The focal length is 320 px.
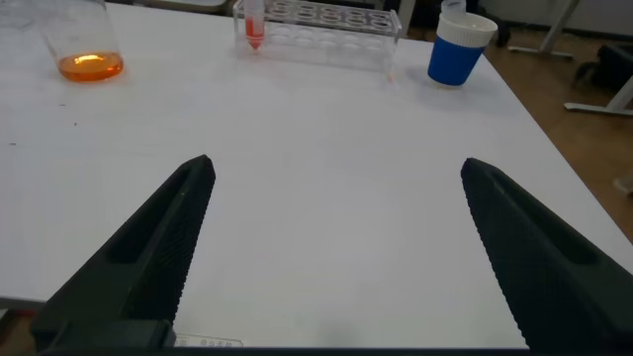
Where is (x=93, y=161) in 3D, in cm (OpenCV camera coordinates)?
(-21.8, -1.9, 31.5)

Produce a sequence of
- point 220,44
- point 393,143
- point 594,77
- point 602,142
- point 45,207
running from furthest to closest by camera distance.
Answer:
point 594,77, point 602,142, point 220,44, point 393,143, point 45,207

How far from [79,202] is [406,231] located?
11.37 inches

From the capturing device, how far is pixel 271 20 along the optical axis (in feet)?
1.644

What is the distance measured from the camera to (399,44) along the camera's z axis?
604 millimetres

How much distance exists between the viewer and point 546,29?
3232mm

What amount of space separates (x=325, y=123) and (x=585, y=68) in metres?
3.058

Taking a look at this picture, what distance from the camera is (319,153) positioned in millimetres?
355

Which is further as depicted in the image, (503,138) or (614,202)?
(614,202)

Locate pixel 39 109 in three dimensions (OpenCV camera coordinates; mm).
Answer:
(-317, -83, 366)

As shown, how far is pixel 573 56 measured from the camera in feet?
9.080

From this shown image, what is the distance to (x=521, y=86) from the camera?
2.234 meters

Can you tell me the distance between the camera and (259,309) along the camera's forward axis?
22.7 cm

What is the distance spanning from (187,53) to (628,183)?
1946 millimetres

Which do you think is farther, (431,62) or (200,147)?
(431,62)

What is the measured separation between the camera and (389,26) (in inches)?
19.01

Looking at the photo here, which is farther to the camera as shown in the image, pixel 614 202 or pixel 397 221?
pixel 614 202

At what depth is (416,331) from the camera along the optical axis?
226mm

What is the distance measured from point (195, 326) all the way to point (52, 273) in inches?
4.55

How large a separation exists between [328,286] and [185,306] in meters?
0.103

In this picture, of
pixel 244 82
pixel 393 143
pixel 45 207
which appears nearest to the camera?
pixel 45 207

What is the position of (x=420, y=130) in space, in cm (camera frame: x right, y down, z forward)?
(13.5, -6.5, 40.7)

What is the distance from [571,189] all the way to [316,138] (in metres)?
0.286
